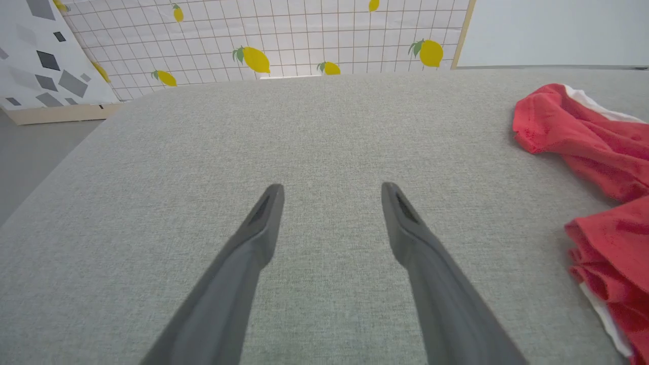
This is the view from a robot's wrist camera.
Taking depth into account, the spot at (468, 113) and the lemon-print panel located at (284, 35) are 70.0 centimetres apart.
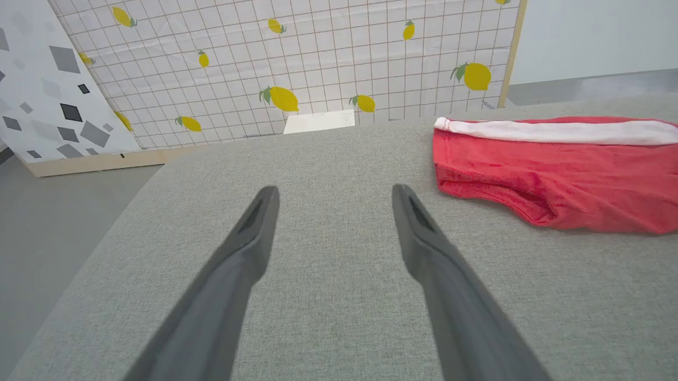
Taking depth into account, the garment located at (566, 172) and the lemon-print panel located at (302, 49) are 72.5 centimetres apart.
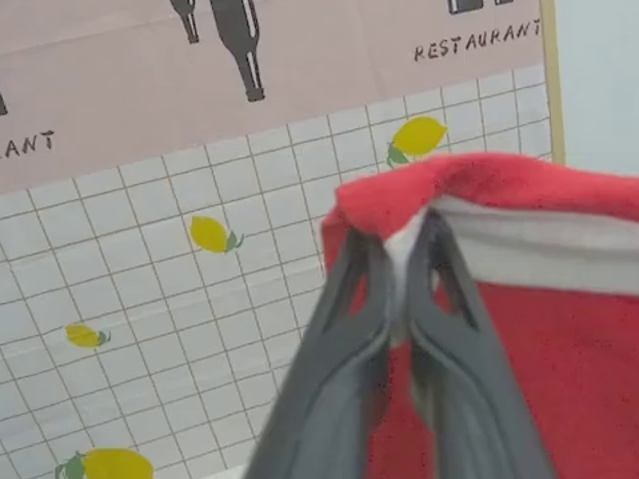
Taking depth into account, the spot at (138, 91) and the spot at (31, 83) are 10.8 centimetres apart.
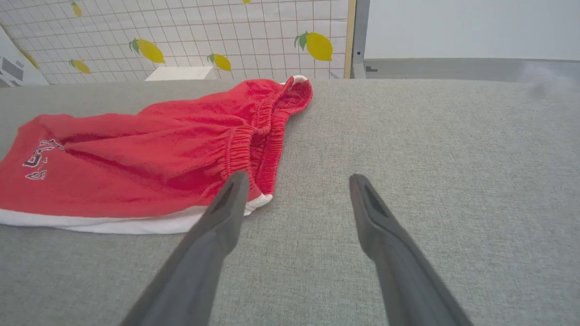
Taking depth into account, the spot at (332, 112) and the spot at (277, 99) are 6.8 centimetres apart.
